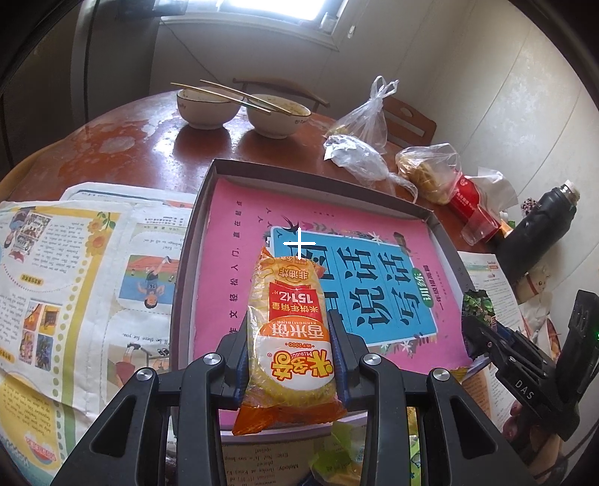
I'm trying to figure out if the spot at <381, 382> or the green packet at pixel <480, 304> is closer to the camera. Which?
the spot at <381, 382>
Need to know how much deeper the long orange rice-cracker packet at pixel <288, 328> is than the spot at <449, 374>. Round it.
0.03m
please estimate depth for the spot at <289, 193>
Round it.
0.24m
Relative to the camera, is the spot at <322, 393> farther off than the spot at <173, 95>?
no
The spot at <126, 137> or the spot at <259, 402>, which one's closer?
the spot at <259, 402>
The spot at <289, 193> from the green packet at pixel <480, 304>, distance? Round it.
0.23m
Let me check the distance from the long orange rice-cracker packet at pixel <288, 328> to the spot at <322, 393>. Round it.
0.03m
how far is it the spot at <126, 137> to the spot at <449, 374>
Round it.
0.44m
